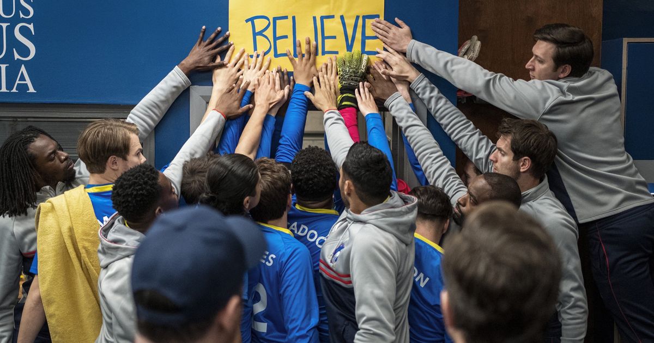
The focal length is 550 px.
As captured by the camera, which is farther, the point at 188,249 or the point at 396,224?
the point at 396,224

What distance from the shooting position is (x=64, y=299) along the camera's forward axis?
212 cm

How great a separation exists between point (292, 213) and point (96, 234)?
0.78m

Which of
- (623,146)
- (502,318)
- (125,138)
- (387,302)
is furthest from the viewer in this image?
(623,146)

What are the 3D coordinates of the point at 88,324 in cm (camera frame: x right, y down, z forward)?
(-93, 60, 217)

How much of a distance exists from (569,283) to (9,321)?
238cm

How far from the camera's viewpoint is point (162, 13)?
285 cm

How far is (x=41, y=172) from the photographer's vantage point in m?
2.37

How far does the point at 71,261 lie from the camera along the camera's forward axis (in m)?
2.15

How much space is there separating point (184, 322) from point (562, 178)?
2247 mm

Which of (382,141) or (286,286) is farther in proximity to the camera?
(382,141)

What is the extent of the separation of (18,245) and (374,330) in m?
1.50

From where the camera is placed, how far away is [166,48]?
2.86 meters

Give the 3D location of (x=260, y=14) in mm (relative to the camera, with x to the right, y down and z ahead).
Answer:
(-343, -807, 2850)

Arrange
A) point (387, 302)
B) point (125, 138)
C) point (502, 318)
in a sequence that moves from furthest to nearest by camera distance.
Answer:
1. point (125, 138)
2. point (387, 302)
3. point (502, 318)

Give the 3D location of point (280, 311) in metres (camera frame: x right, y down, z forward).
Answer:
(-0.18, 0.53, 2.09)

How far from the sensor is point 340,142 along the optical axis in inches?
99.7

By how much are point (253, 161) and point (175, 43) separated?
1095 mm

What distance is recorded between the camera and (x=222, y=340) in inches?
41.1

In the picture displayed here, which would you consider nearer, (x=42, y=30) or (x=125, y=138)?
(x=125, y=138)

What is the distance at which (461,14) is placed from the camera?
10.6 feet

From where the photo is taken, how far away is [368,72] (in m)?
2.88

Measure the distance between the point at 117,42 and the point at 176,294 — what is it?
2221mm
